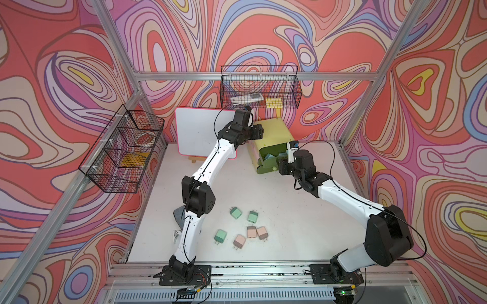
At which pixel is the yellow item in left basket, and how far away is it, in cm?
(129, 159), 72.7 cm
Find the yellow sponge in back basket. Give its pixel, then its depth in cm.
(277, 102), 92.7 cm
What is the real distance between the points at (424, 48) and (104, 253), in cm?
145.5
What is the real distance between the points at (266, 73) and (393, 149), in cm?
67.3
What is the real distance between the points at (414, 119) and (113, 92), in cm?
122.7
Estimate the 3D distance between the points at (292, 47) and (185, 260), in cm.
97.4
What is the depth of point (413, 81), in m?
0.73
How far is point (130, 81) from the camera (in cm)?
89.9
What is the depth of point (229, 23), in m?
0.77
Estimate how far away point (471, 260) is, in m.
0.55
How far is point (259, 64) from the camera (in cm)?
89.7
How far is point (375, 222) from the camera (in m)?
0.44
